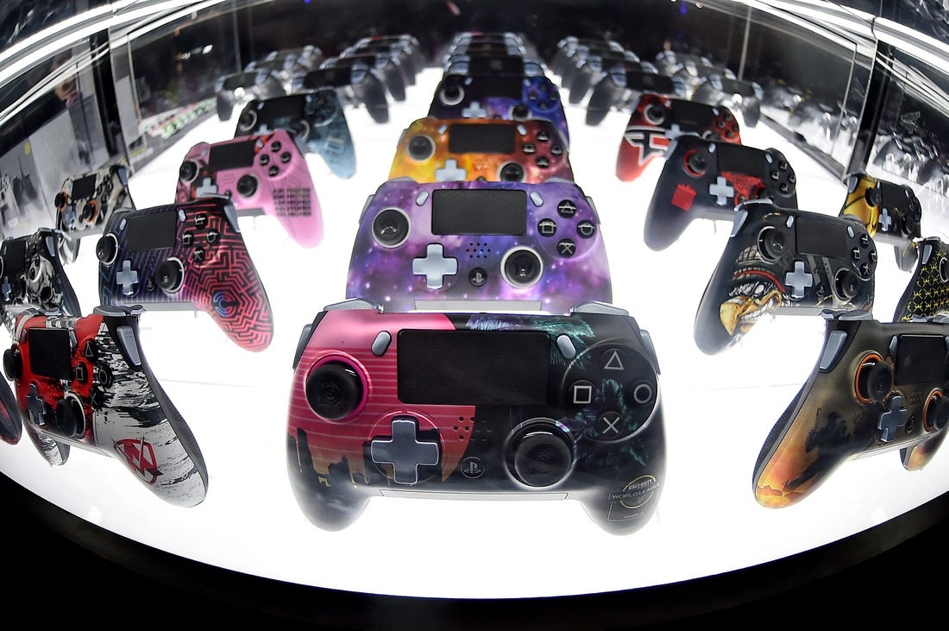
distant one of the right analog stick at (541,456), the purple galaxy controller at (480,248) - The purple galaxy controller.
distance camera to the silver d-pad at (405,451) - 300 millimetres.
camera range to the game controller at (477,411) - 291 millimetres.
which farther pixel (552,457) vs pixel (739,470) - Pixel (739,470).
